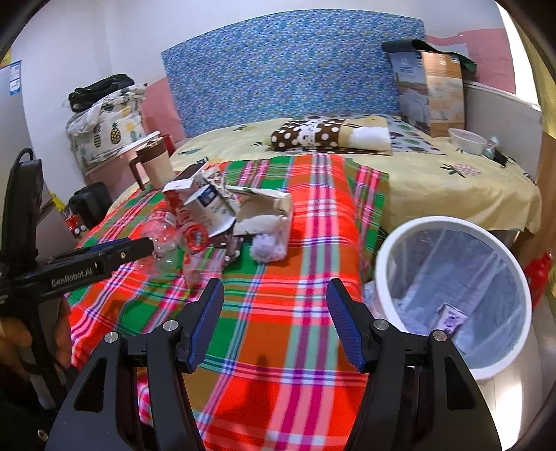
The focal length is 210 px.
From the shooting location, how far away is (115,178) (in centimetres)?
103.3

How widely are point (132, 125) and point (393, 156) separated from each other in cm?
136.3

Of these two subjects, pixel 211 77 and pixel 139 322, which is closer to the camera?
pixel 139 322

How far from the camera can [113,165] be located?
0.978 metres

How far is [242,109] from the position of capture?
134.3 centimetres

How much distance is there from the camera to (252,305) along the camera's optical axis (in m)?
0.205

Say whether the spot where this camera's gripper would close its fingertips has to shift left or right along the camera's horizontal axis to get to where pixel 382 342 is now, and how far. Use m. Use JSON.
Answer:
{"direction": "right", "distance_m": 0.040}

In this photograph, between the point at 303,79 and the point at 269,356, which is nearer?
the point at 269,356

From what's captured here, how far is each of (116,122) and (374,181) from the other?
1294mm

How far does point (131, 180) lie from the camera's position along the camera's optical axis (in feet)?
3.436

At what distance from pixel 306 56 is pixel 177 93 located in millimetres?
990

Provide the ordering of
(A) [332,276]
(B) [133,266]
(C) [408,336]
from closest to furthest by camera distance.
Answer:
(C) [408,336], (A) [332,276], (B) [133,266]

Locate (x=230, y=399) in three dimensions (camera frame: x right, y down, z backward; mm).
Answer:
(-33, 135, -131)

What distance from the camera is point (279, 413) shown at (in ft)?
0.387

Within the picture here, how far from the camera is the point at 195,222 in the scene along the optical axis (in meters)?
0.297

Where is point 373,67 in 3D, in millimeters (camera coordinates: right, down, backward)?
(670, -1081, -980)

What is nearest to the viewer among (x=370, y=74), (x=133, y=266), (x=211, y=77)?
(x=133, y=266)

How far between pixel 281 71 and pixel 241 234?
1.368m

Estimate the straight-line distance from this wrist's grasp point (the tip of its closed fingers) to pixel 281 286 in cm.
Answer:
9.5

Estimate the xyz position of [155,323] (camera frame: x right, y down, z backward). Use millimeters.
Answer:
(-131, 104, -199)

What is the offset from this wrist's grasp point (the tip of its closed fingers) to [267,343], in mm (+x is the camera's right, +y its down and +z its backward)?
(-5, 62, -42)

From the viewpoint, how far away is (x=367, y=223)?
0.452 meters

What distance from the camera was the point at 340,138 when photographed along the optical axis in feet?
2.307

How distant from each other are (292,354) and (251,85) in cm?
154.0

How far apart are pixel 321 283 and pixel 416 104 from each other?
1275mm

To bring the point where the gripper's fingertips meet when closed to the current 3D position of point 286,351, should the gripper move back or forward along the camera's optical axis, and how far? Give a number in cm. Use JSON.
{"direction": "forward", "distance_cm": 3.3}

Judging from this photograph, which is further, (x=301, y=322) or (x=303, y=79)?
(x=303, y=79)
